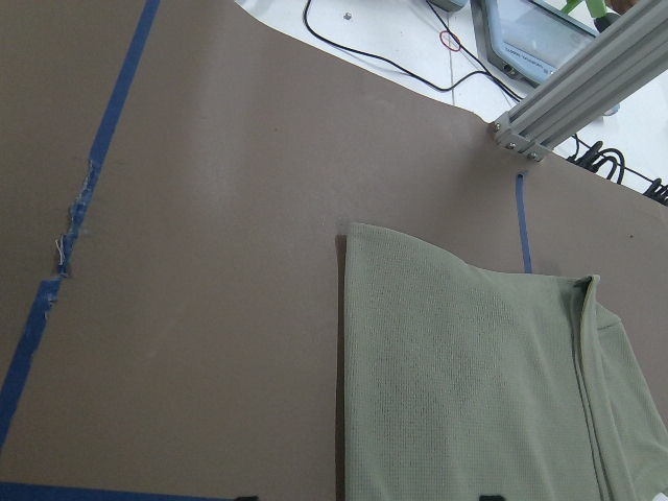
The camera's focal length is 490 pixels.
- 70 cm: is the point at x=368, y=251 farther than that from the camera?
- No.
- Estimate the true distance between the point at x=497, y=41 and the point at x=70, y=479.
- ~82.7 cm.
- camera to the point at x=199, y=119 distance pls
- ~38.1 cm.
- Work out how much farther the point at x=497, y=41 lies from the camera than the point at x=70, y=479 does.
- ~54.5 cm.
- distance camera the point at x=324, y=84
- ~46.0 cm.
